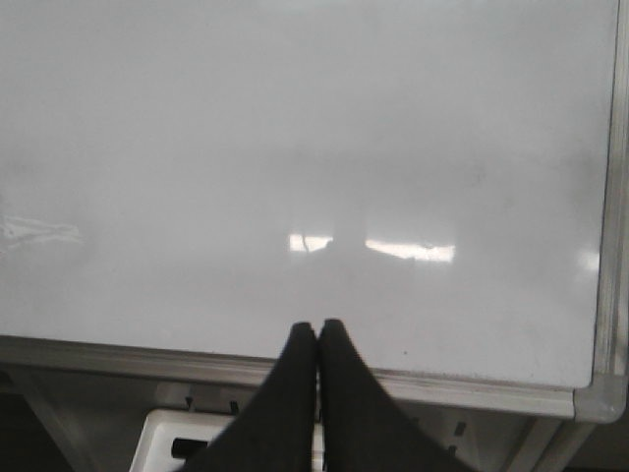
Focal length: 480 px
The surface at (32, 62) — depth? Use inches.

around 12.6 inches

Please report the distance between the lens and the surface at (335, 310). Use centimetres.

around 31.8 centimetres

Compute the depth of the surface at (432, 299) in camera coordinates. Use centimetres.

around 31.5 centimetres

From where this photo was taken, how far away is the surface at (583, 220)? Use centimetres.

around 30.9 centimetres

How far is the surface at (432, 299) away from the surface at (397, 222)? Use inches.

around 2.2 inches

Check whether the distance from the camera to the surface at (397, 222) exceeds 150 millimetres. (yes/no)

yes

